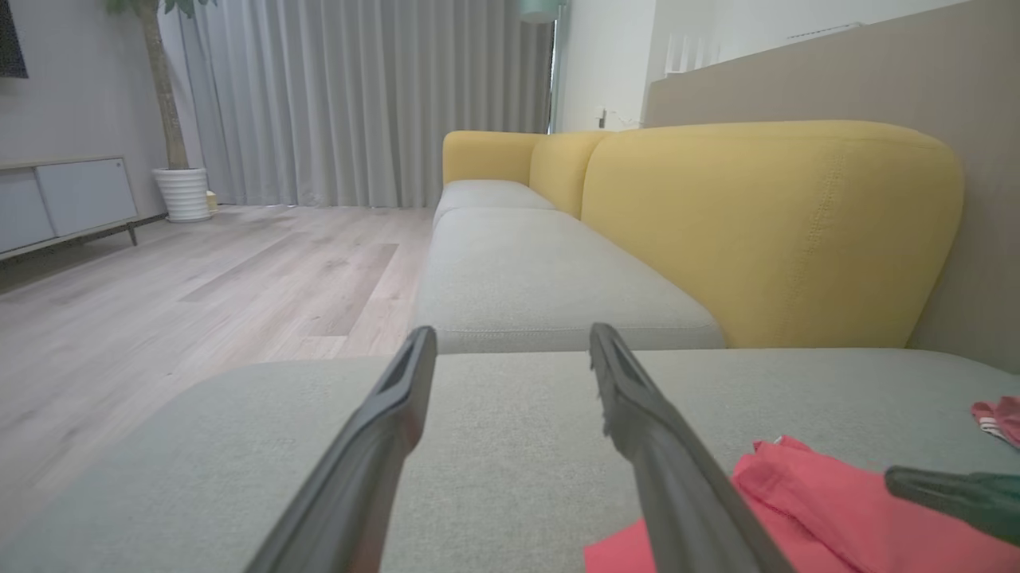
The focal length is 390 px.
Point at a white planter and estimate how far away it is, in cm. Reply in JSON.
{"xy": [182, 184], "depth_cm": 270.1}
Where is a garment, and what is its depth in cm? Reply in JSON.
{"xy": [841, 526], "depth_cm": 20.8}
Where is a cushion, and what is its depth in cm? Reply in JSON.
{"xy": [526, 277], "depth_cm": 77.1}
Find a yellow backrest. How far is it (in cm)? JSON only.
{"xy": [791, 216], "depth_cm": 61.2}
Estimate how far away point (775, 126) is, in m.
0.710
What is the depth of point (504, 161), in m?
2.794
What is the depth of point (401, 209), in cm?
361.9
